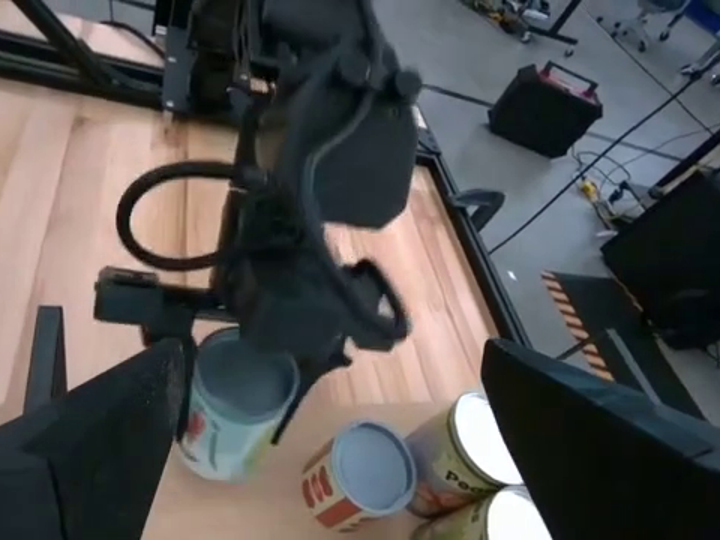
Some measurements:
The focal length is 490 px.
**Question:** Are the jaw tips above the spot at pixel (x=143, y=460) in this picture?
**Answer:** yes

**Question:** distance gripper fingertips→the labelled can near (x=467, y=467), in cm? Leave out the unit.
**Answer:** 26.0

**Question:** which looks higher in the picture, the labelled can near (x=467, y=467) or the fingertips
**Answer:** the fingertips

